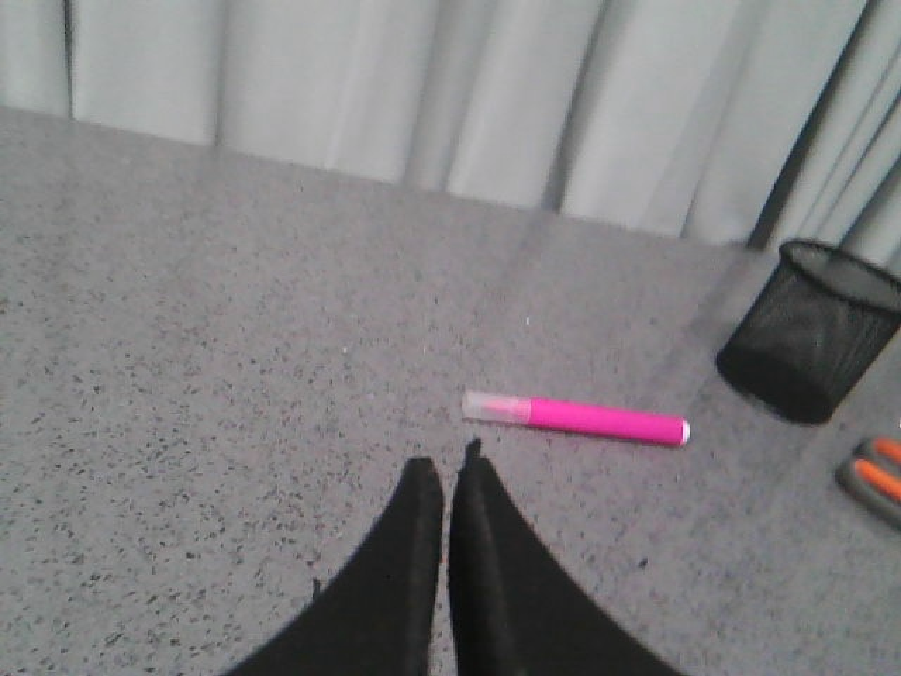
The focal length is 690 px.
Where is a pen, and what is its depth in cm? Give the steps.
Position in the image: (532, 411)
Opposite edges: (462, 402), (688, 432)
Size in the image = √((688 - 462)² + (432 - 402)²) = 228 px
Real size ≈ 13.1 cm
Depth = focal length × real size / size in the image = 690 × 13.1 / 228 = 39.6 cm
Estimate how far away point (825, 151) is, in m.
0.674
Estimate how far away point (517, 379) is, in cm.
41.4
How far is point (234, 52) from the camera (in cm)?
54.9
